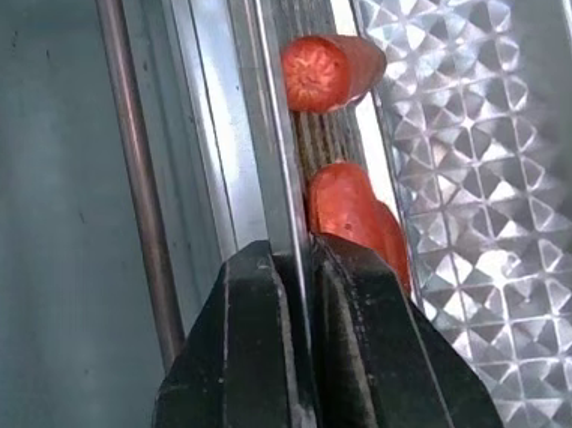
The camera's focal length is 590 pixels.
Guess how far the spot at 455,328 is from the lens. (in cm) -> 25.0 cm.
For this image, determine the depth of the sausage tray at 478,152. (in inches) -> 9.6 in.
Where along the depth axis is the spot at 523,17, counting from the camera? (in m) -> 0.240 m.
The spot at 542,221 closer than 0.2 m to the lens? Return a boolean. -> False
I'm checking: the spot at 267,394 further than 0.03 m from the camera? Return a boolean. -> True
